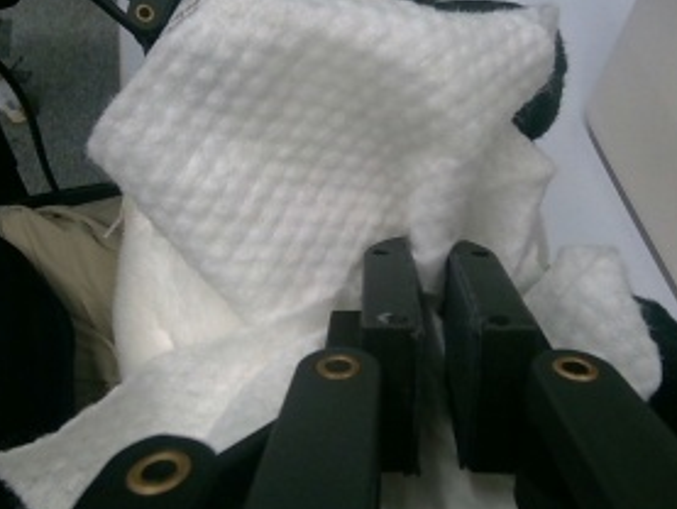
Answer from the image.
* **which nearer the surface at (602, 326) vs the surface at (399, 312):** the surface at (399, 312)
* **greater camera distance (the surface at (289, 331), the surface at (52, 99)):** the surface at (52, 99)
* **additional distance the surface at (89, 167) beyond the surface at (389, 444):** 113.2 centimetres
